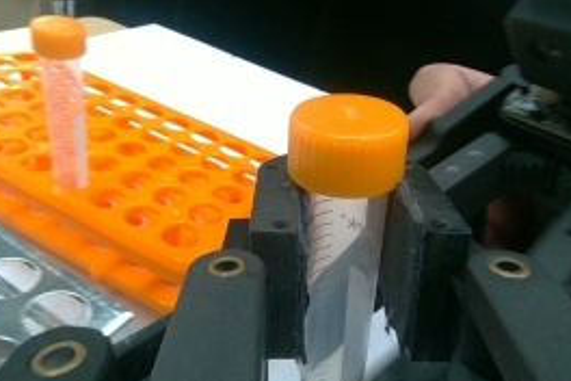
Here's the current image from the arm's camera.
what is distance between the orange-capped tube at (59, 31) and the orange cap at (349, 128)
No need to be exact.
16 centimetres
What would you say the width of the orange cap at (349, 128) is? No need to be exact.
2 centimetres
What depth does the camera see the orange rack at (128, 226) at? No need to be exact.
22 centimetres
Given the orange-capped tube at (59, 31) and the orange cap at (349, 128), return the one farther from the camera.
The orange-capped tube
